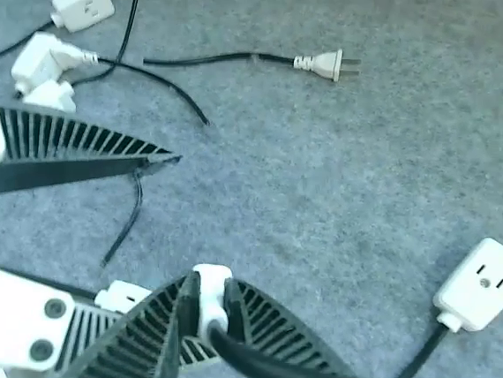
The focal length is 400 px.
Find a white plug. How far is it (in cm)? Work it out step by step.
Position in the image: (78, 12)
Opposite edges: (52, 13), (113, 13)
Span in the image = 113 - 52 = 61 px
True span: about 5.4 cm
Depth = focal length * true span / span in the image = 400 * 5.4 / 61 = 35.4 cm
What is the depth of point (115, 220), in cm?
28.6
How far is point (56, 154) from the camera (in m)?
0.15
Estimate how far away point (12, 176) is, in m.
0.14
